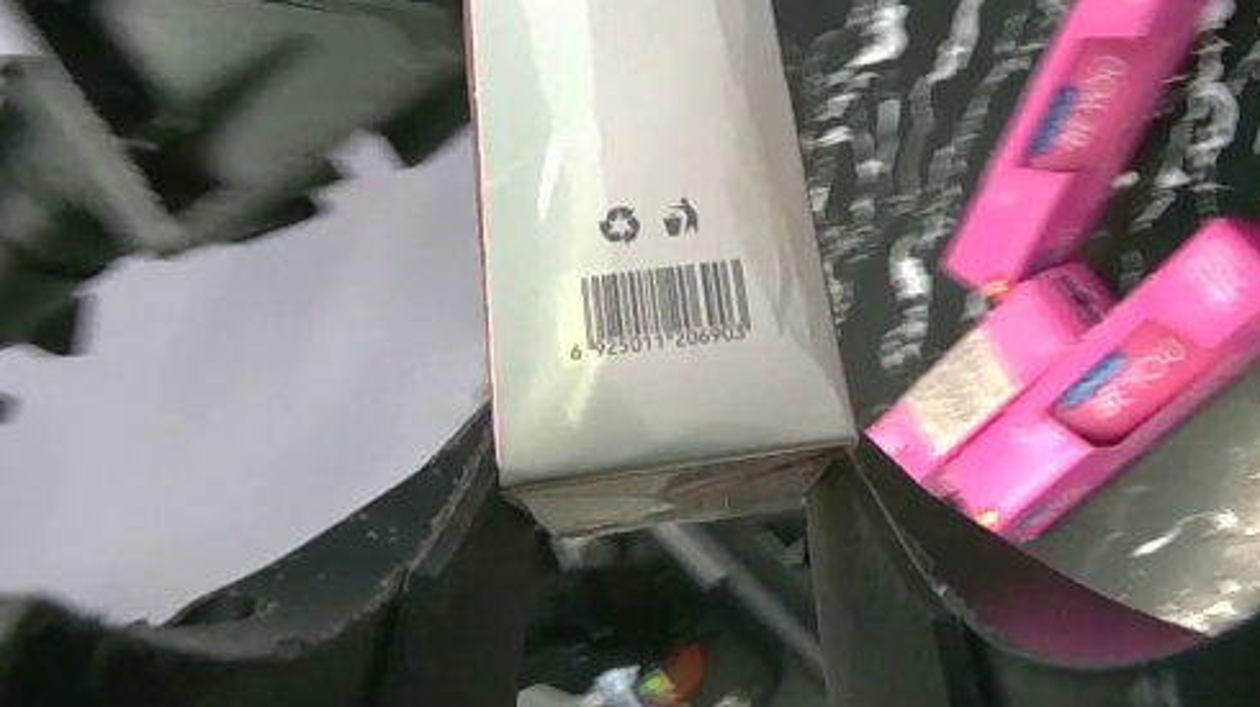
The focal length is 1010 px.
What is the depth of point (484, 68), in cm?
12.3
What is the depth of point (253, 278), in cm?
72.9
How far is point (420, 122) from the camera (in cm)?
33.3
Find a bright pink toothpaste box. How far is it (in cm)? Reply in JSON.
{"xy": [1053, 307], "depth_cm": 42.5}
